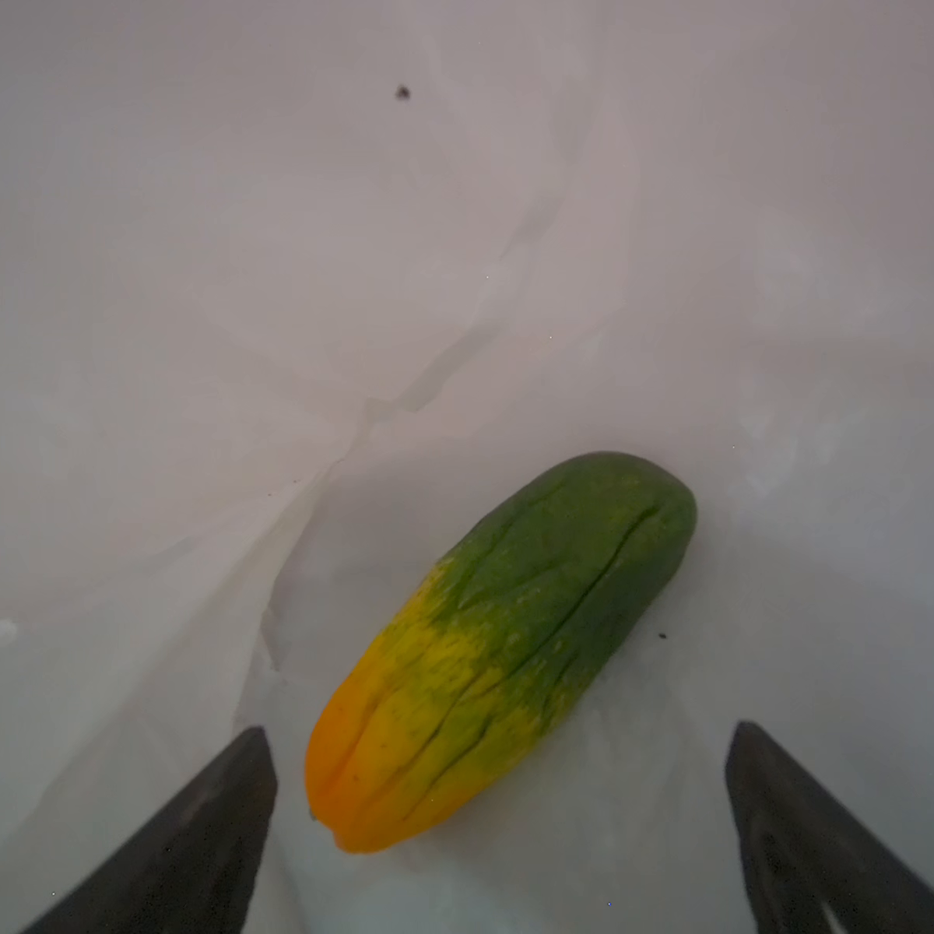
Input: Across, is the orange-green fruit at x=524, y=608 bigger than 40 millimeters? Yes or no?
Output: Yes.
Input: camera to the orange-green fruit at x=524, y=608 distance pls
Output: Roughly 13.5 centimeters from the viewpoint.
